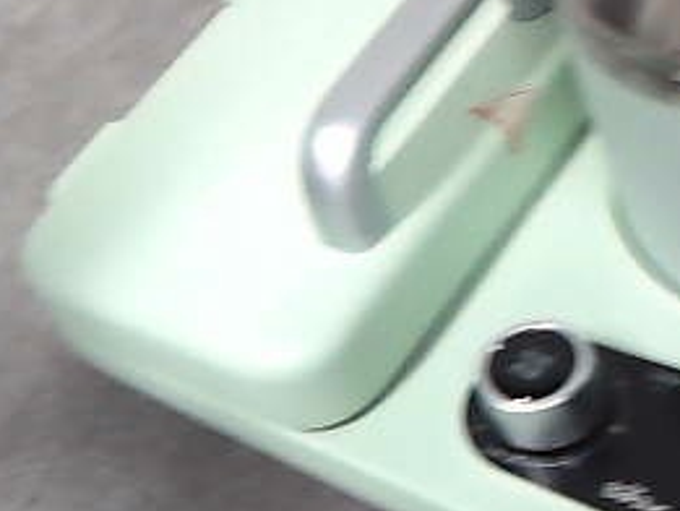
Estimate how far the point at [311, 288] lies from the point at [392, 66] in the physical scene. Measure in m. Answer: 0.071 m.
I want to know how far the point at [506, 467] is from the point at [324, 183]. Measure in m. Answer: 0.101 m.
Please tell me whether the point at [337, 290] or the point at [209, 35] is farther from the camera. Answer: The point at [209, 35].
